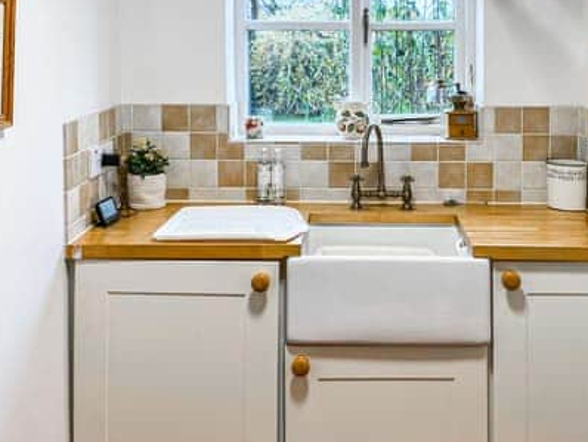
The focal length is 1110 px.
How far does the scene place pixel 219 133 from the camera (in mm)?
3909

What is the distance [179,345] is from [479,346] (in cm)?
86

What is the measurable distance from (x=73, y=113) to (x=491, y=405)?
148cm

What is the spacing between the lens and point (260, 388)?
10.6 ft

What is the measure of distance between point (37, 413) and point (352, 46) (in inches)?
72.5

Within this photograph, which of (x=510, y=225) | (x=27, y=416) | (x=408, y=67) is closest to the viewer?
(x=27, y=416)

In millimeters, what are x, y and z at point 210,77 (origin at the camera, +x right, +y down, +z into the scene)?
(-289, -497, 3877)

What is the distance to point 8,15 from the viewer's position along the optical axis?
2.59 meters

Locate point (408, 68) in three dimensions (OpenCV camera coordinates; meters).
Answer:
(0.42, -0.56, 4.08)

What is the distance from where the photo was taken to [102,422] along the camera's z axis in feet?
10.7

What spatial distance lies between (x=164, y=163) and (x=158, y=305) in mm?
736

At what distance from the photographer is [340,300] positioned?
3160mm

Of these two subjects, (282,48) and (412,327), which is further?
(282,48)

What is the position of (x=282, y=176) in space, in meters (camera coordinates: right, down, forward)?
(-0.04, -0.16, 3.91)

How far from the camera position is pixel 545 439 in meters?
3.20

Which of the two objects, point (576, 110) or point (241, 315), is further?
point (576, 110)

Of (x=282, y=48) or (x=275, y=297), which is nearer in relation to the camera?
(x=275, y=297)

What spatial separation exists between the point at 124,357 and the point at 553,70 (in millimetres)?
1752

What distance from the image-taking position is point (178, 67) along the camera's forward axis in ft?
12.7

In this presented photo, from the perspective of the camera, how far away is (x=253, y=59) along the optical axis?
4.12 metres

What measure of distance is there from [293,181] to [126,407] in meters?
1.07

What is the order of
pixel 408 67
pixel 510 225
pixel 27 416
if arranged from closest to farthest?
pixel 27 416 → pixel 510 225 → pixel 408 67

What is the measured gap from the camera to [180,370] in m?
3.24
